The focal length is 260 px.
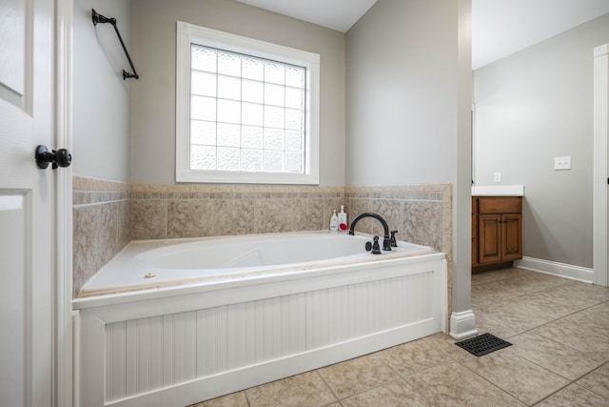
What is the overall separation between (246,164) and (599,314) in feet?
9.33

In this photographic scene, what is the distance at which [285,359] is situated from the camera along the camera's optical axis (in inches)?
48.0

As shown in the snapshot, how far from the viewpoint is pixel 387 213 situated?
2.09 meters

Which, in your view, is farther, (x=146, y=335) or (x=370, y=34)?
(x=370, y=34)

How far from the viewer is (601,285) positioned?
94.2 inches

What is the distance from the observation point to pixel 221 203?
6.95 feet

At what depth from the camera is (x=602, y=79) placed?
2363 mm

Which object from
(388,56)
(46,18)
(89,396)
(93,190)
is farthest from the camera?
(388,56)

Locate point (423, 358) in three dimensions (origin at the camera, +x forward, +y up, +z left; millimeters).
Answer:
(1362, -809, -623)

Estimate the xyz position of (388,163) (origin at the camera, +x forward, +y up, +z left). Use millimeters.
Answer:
(2107, 322, -679)

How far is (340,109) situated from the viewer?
262 cm

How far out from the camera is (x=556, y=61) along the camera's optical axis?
8.91 feet

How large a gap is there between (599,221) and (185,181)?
3.66 m

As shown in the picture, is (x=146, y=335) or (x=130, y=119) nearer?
(x=146, y=335)

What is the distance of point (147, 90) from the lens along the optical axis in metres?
1.91

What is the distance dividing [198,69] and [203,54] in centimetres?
13

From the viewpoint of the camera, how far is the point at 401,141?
1.99 metres

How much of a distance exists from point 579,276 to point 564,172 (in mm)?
1049

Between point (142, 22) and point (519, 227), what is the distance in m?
4.11

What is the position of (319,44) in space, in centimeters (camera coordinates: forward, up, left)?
(251, 152, -14)

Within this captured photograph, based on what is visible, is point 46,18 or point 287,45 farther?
point 287,45

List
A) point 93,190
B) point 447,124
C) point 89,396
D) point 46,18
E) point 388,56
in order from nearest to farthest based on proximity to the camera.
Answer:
1. point 46,18
2. point 89,396
3. point 93,190
4. point 447,124
5. point 388,56

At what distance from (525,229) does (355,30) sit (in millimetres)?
2905
